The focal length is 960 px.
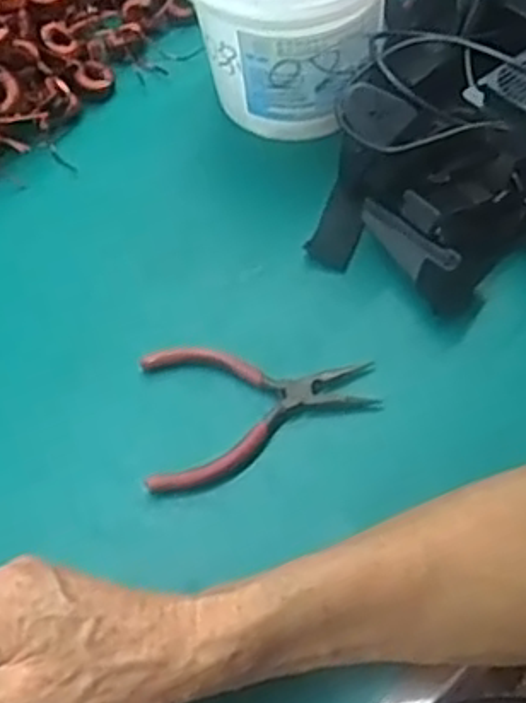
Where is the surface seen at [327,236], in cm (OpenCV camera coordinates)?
(3.8, -6.8, 55.9)

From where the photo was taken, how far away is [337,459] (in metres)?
0.490

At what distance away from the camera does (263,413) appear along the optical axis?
0.504 m

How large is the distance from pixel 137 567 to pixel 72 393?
11.0 centimetres

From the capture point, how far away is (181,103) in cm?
63.1

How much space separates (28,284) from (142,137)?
12.5cm

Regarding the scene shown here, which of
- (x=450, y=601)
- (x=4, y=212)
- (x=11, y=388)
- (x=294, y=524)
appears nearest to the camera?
(x=450, y=601)

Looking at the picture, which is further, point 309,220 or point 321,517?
point 309,220

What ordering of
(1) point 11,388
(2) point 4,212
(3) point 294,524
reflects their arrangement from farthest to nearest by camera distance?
(2) point 4,212 → (1) point 11,388 → (3) point 294,524

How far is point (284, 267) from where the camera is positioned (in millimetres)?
557

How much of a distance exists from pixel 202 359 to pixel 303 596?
6.40 inches

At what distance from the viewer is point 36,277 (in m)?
0.572

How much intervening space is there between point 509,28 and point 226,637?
393 mm

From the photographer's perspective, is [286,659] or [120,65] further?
[120,65]

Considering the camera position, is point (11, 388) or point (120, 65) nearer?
point (11, 388)

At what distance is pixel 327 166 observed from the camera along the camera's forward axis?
1.922 feet

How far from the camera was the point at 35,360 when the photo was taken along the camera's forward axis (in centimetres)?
54.5

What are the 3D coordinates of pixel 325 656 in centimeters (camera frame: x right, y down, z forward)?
(2.7, 12.8, 41.3)

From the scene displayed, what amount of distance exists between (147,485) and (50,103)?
0.269 meters

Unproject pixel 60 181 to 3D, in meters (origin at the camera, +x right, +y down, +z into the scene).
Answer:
(-0.124, -0.106, 0.602)

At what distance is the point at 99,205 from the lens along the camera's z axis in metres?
0.593

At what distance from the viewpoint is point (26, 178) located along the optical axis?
0.602 meters

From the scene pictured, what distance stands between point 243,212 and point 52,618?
10.97 inches
